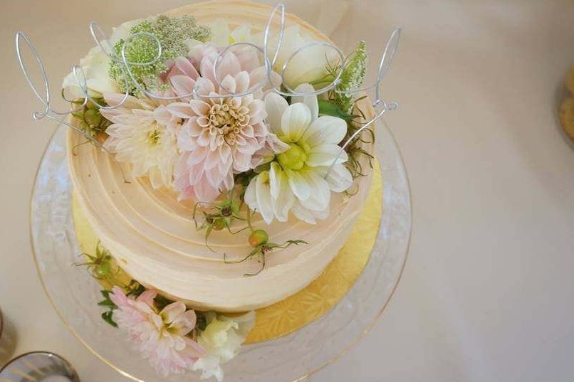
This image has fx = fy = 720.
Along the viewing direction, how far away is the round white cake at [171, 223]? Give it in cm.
45.6 cm
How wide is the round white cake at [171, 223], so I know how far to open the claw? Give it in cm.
19.3 cm
